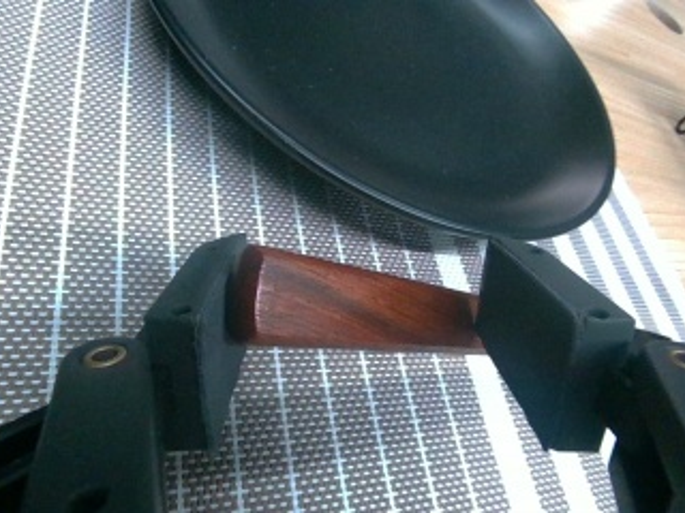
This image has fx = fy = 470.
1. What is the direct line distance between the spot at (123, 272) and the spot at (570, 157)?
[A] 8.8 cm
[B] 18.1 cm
[B] 18.1 cm
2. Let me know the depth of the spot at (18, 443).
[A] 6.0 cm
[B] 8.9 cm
[A] 6.0 cm
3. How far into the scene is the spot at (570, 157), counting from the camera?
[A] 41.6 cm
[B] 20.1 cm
[B] 20.1 cm
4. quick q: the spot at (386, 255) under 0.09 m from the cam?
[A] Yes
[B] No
[B] No
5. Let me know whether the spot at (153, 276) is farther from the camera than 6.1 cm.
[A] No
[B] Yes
[B] Yes
